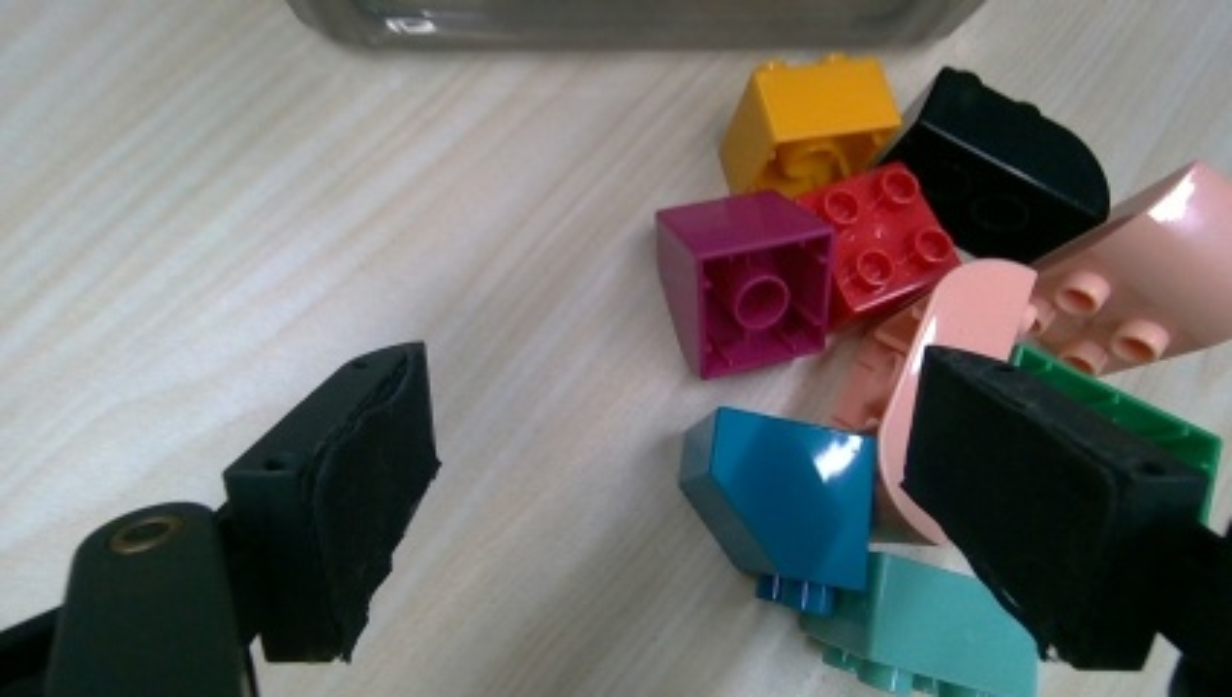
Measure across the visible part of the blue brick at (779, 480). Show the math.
Physical size ≈ 2.9 cm
Edges: (762, 574), (791, 423)
Size in the image = √((791 - 762)² + (574 - 423)²) = 154 px
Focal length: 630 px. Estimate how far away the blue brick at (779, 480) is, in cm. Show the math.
Distance from the camera = focal length × physical size / size in the image = 630 × 2.9 / 154 = 11.9 cm
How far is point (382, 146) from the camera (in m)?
0.17
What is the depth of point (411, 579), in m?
0.14
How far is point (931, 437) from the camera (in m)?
0.09
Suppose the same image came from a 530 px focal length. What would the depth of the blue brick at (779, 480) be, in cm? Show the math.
Distance from the camera = focal length × physical size / size in the image = 530 × 2.9 / 154 = 10.0 cm
